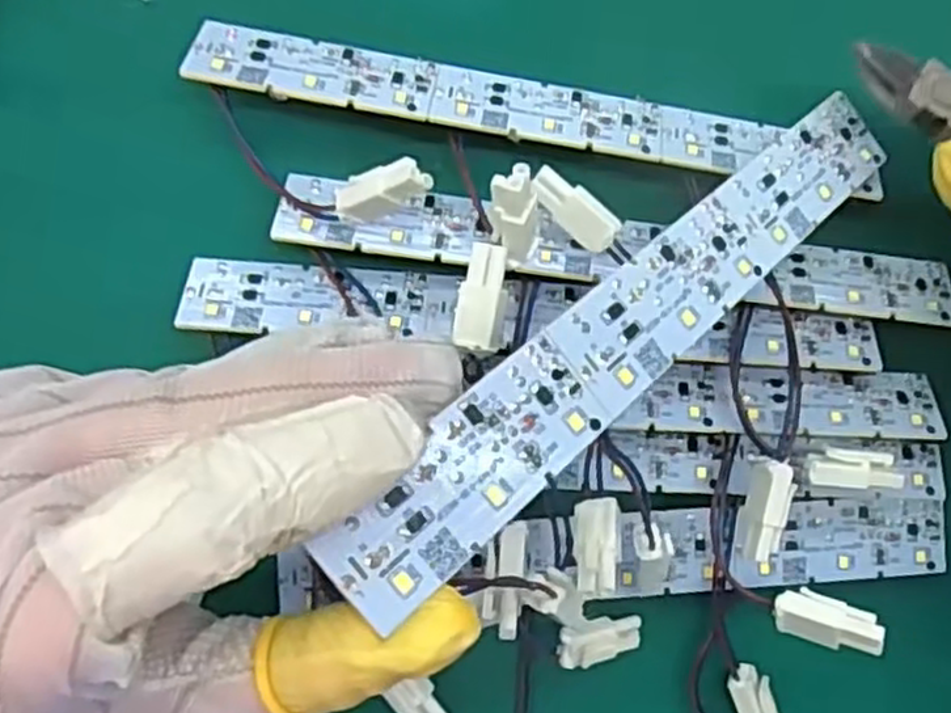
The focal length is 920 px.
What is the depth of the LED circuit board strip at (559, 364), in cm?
20.6
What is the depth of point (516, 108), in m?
0.254
